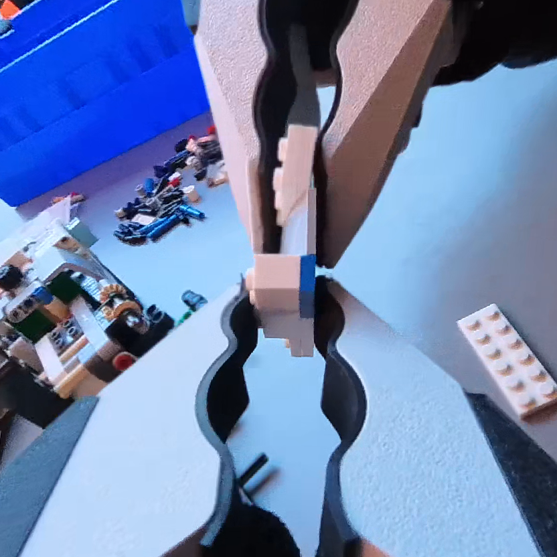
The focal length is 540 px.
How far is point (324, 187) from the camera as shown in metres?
0.132

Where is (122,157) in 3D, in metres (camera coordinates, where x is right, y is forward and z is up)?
(-0.140, 0.501, 0.104)

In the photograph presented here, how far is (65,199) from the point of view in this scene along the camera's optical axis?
46.8cm

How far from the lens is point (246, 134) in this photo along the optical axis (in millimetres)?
140

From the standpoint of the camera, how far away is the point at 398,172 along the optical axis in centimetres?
30.1

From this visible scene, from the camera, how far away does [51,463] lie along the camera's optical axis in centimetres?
7.9

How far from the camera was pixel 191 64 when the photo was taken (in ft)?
1.475

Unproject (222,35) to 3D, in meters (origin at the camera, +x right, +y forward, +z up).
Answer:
(-0.015, 0.150, 0.062)

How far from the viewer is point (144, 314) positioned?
0.253 meters

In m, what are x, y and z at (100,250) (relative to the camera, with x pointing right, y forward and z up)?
(-0.130, 0.401, 0.018)

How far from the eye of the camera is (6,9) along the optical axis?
322.3 cm

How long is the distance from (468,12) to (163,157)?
1.141ft

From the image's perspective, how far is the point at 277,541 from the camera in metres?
0.176
